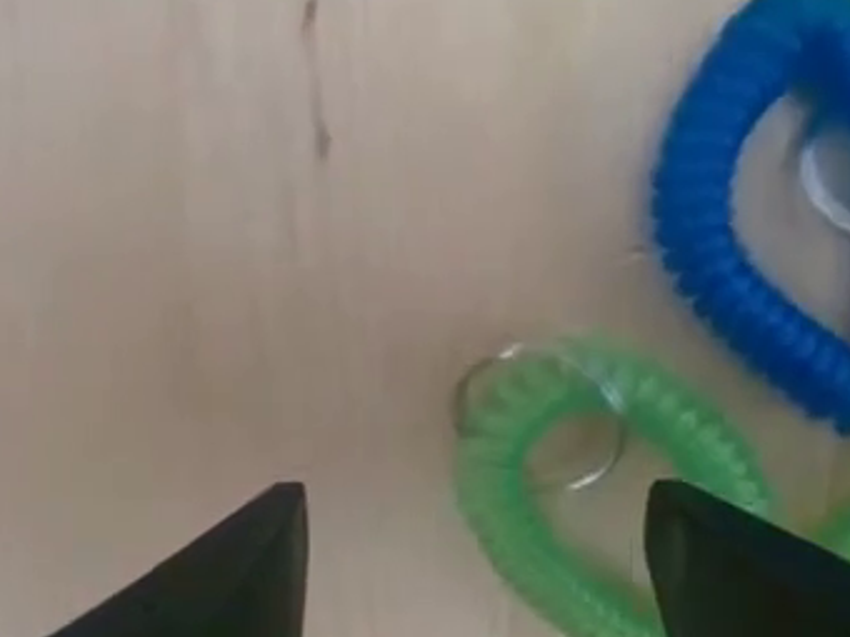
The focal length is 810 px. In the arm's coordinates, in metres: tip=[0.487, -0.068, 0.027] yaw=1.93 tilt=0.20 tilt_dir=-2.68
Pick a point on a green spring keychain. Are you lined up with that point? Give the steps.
Green spring keychain: at (606, 515)
Spot straight below the gripper: (457, 494)
Error right in the picture ~ 0.023 m
Error up in the picture ~ -0.003 m
Picture right, in the arm's axes = (cos(yaw), sin(yaw)) = (cos(1.93), sin(1.93)) = (-0.352, 0.936)
Picture up, in the arm's axes = (-sin(yaw), cos(yaw)) = (-0.936, -0.352)
Move = error right * picture right + error up * picture up = 0.023 * (-0.352, 0.936) + (-0.003) * (-0.936, -0.352) = (-0.005, 0.023) m
Target = tip + move = (0.487, -0.068) + (-0.005, 0.023) = (0.482, -0.045) m
Distance to move = sqrt((-0.005)**2 + 0.023**2) = 0.024 m
Lined up (within 0.02 m)? 0.024 >= 0.02, so no
